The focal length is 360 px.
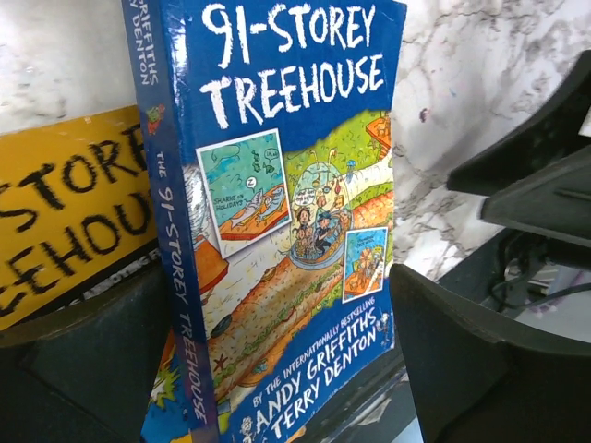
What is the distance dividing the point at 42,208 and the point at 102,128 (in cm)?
3.3

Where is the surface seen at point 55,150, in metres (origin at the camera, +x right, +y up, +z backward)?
(-0.080, 0.025, -0.119)

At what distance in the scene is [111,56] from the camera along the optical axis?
0.463 feet

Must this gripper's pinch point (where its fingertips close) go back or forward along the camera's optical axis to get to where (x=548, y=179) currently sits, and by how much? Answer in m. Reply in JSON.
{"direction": "forward", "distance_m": 0.030}

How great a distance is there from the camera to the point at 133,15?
0.339 feet

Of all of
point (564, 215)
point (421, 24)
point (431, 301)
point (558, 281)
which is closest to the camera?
point (431, 301)

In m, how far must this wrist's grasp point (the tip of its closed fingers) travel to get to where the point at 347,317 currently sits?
0.061

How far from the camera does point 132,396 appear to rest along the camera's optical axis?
106 millimetres

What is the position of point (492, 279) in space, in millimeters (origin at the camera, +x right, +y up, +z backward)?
(199, -54, -368)

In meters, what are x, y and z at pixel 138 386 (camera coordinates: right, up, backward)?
(-0.049, -0.049, -0.109)

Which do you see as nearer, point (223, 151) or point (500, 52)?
point (223, 151)

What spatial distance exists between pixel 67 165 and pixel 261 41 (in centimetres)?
7.9

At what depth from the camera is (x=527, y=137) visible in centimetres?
23.2

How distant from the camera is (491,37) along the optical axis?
0.280 m

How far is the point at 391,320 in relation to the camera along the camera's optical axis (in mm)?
225

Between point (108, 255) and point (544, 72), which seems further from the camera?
point (544, 72)

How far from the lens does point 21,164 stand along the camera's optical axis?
0.375 feet

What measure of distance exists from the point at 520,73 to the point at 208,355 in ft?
1.134

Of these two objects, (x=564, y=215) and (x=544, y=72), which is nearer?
(x=564, y=215)

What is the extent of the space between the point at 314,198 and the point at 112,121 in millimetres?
83

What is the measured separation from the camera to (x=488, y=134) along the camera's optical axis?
1.004 feet

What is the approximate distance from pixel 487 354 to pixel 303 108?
0.110 metres

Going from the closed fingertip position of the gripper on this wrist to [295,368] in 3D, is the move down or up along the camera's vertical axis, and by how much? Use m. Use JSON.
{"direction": "down", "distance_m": 0.046}

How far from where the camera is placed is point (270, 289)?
5.73 inches

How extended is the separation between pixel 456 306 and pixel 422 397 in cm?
3.2

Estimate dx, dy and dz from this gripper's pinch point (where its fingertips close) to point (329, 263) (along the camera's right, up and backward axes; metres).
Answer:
(0.021, 0.001, -0.025)

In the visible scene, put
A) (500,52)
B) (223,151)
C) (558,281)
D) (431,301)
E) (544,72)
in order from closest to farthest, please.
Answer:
(431,301) < (223,151) < (500,52) < (544,72) < (558,281)
